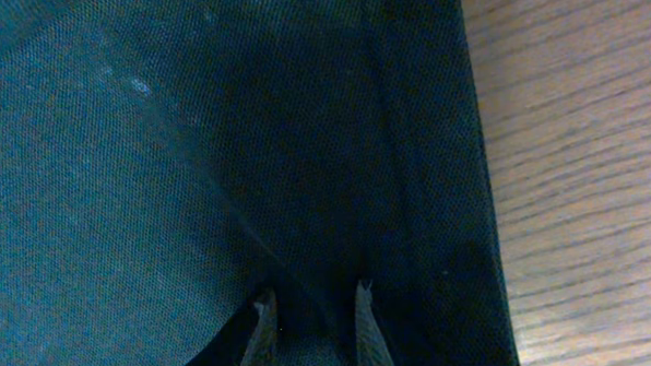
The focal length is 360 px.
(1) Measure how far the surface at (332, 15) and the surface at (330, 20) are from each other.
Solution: Looks like 0.1 cm.
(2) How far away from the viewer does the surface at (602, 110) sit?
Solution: Around 8.7 cm.
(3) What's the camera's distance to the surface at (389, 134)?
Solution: Close to 8.9 cm.
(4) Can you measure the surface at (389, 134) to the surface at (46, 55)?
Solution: That's roughly 9.0 cm.
